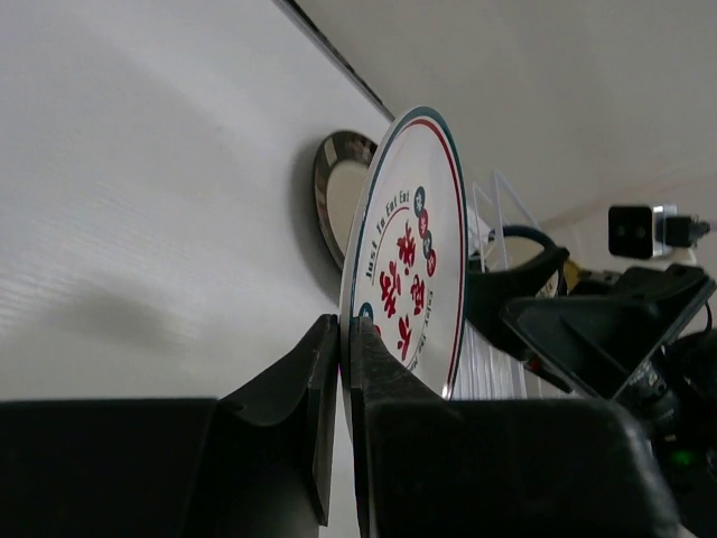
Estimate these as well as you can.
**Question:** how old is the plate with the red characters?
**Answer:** can't tell from the photo

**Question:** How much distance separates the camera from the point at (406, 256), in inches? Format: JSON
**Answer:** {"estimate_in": 8.5}

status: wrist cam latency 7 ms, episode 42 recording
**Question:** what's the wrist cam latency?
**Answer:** 7 ms

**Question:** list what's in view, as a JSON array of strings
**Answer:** ["black gripper fingers", "white plate with red characters", "plate with dark patterned rim", "white wire rack", "black robotic equipment", "white work surface"]

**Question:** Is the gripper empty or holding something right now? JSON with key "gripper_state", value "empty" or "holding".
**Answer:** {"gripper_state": "holding"}

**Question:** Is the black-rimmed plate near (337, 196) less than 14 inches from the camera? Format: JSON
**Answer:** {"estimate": false}

